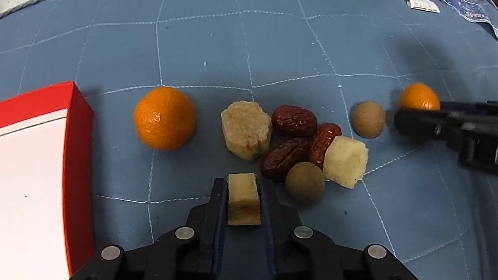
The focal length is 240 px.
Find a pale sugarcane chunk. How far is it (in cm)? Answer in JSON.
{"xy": [244, 198], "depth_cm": 10.6}
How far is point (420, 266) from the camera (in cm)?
9.9
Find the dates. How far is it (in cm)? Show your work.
Position in the image: (288, 154)
Opposite edges: (276, 145), (294, 165)
Size in the image = √((294 - 276)² + (165 - 145)²) = 27 px
Real size ≈ 1.5 cm
Distance from the camera = focal length × real size / size in the image = 240 × 1.5 / 27 = 13.3 cm
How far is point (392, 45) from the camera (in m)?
0.191
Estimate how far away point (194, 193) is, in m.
0.125
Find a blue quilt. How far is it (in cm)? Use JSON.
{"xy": [195, 41], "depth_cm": 17.4}
